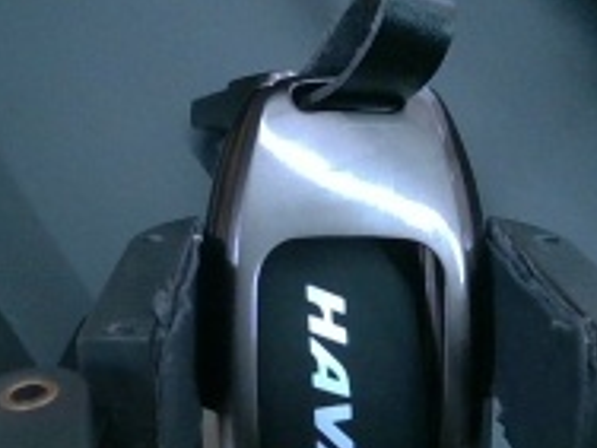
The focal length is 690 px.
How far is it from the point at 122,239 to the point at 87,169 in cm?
1.7

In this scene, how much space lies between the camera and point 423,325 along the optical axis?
82mm

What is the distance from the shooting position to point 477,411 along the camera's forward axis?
8.2 cm

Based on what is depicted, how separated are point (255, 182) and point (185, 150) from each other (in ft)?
0.24

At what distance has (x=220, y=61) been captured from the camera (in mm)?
154

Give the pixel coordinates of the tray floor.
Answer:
(42, 46)

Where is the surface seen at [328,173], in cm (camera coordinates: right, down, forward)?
(0.3, -0.6, 8.1)

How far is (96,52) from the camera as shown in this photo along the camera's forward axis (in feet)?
0.51

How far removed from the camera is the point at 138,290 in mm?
75

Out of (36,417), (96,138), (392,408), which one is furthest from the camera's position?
(96,138)

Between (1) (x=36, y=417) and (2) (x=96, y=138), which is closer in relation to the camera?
(1) (x=36, y=417)

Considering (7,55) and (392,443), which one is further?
(7,55)

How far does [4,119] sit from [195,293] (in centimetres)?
8.9

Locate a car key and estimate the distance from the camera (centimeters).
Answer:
(350, 332), 8.2 centimeters

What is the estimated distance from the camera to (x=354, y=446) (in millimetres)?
82

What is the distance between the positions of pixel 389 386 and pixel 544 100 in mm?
97

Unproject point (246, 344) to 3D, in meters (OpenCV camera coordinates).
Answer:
(-0.006, 0.014, 0.080)

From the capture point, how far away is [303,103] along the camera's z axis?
0.08 metres

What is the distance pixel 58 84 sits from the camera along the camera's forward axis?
152mm
